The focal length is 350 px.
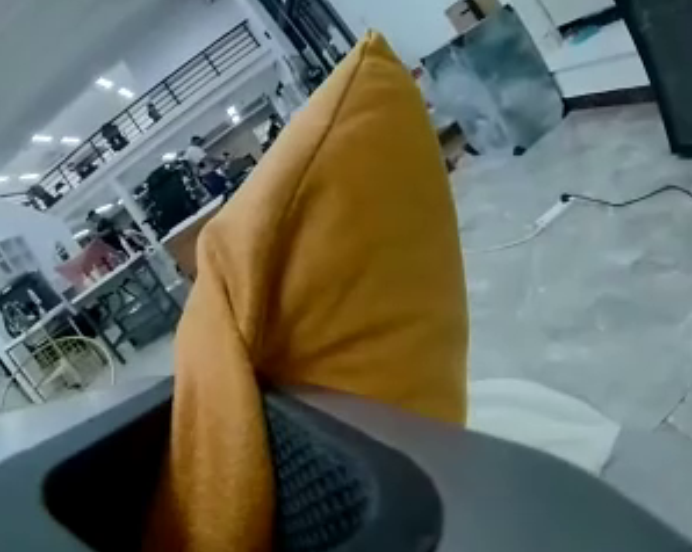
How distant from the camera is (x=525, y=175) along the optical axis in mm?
1911

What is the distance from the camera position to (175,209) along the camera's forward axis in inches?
137.26

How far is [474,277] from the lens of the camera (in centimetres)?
150.7

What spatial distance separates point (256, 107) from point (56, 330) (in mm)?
6698

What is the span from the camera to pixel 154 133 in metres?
6.861

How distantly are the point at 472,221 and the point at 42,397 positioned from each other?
4.086 metres

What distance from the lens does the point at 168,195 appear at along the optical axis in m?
3.458

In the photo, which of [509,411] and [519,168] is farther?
[519,168]

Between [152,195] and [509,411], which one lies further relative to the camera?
[152,195]

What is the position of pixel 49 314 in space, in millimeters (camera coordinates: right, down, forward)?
(-2736, 503, 2606)

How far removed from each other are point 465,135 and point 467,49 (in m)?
0.719

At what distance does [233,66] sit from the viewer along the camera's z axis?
689.8 cm

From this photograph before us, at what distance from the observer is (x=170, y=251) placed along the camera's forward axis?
2544 millimetres

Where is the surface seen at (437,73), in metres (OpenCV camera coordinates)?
(0.688, -1.308, 2.207)

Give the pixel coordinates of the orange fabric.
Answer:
(340, 223)

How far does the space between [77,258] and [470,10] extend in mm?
4000

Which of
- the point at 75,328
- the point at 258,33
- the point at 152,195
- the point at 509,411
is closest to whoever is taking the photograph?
the point at 509,411

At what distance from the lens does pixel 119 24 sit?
212.5 centimetres
